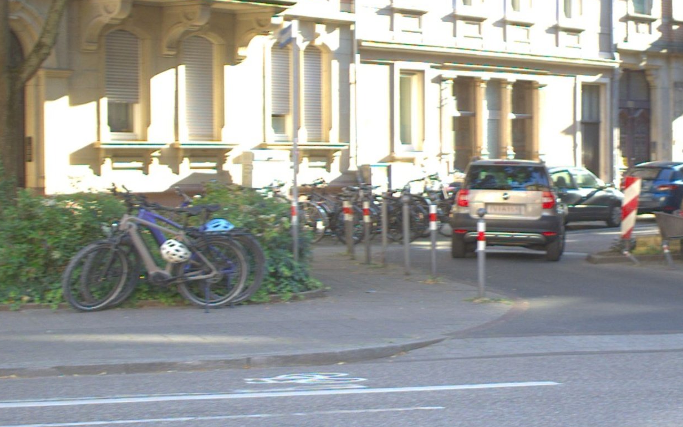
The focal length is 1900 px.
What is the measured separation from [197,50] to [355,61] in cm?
523

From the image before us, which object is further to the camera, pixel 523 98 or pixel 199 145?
pixel 523 98

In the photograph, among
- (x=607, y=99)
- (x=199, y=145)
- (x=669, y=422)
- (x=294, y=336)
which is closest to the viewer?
(x=669, y=422)

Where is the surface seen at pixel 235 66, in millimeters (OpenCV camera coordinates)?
(-2125, -2910, 38033)

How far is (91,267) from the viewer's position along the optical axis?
60.9 feet

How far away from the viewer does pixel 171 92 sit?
119 ft

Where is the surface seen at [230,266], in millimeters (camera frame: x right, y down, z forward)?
(-1110, 525, 18968)

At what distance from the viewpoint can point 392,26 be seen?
4221 cm

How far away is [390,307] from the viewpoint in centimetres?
1967

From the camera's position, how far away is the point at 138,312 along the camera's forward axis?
18.8 metres

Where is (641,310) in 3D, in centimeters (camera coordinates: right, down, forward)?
(317, 102, 2000)

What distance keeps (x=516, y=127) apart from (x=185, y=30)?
12910mm

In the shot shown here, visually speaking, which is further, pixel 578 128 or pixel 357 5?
pixel 578 128

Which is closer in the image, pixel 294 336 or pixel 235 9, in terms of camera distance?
pixel 294 336

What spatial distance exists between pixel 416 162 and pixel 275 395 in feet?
96.2

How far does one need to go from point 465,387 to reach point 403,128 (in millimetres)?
29164

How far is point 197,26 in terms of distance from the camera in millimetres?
36230

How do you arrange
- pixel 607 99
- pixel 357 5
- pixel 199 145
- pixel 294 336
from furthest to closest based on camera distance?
pixel 607 99 → pixel 357 5 → pixel 199 145 → pixel 294 336

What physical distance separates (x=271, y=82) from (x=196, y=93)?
7.89 feet

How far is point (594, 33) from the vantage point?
163 ft

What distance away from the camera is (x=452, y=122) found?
44.2 m

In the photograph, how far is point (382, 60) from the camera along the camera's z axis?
138 feet

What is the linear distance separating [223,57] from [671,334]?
2135 centimetres
